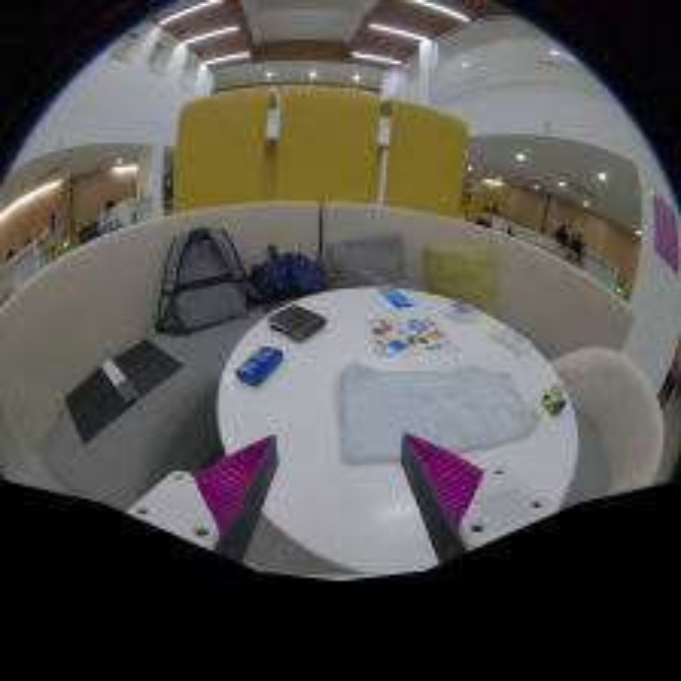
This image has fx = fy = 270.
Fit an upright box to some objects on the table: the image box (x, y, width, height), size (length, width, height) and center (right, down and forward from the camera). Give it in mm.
- light blue towel: [337, 365, 201, 97], [377, 193, 19], [186, 118, 439] mm

